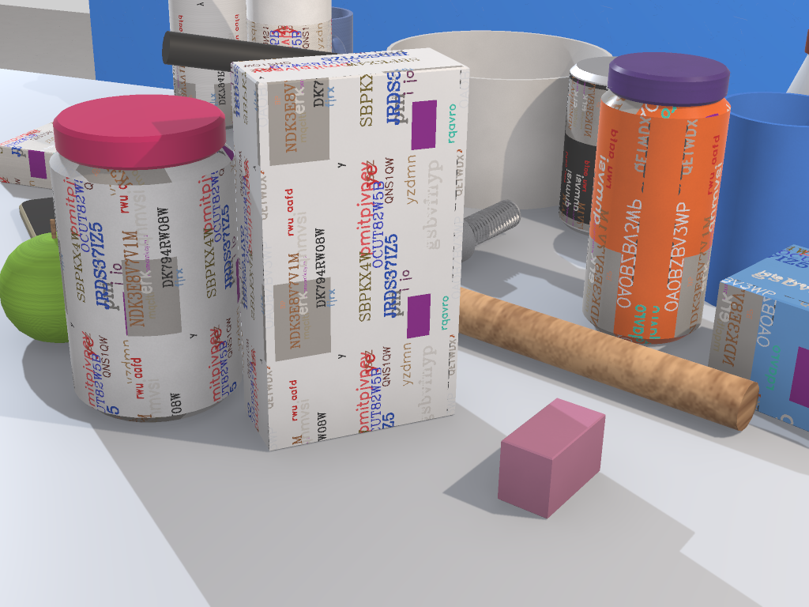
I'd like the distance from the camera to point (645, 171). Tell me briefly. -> The camera is separated from point (645, 171) by 60.4 cm.
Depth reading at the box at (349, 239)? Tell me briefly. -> The scene depth at the box at (349, 239) is 51.1 cm.
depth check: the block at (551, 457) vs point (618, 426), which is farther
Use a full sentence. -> Of the block at (551, 457) and point (618, 426), the more distant from the viewpoint is point (618, 426).
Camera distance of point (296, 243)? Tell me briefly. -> Along the camera's viewing axis, point (296, 243) is 50.1 cm out.
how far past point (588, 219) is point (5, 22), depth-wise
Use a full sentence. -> With point (588, 219) set to zero depth, point (5, 22) sits at 510.9 cm.
